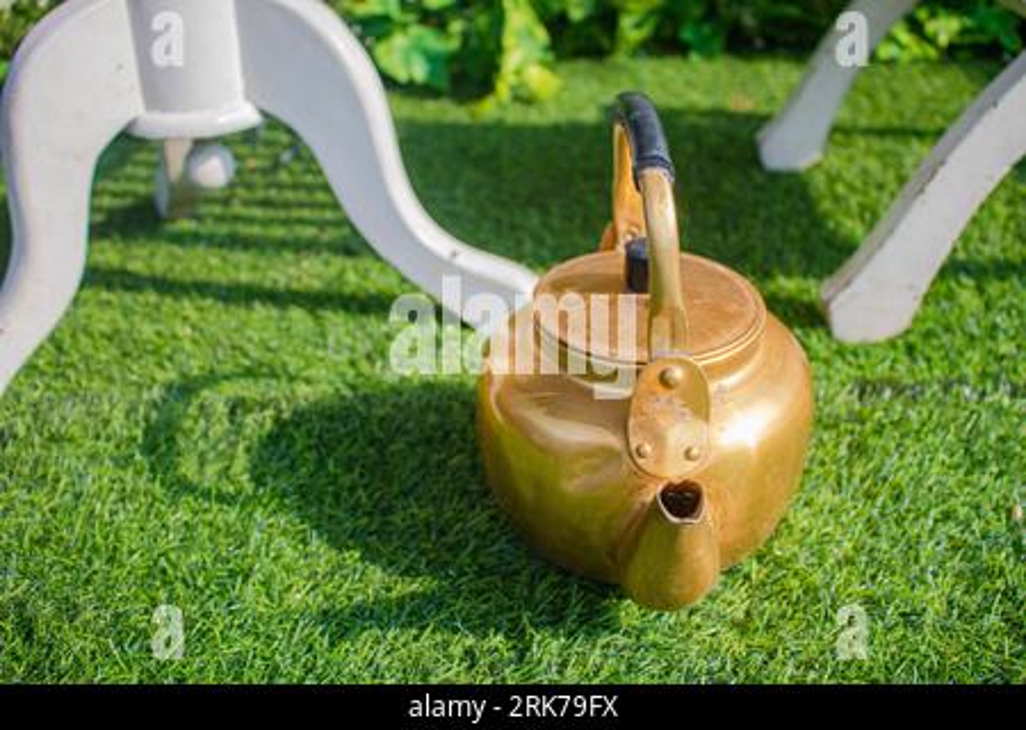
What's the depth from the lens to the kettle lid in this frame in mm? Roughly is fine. Roughly 993 mm
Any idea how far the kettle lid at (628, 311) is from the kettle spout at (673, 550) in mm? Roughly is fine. Roughly 146 mm
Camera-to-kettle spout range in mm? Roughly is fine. Roughly 936 mm
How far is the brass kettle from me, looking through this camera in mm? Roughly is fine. Roughly 940 mm
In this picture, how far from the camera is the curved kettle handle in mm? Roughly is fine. Roughly 922 mm
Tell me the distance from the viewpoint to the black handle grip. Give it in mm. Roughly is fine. Roughly 972 mm
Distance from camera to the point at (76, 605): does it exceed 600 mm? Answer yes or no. Yes
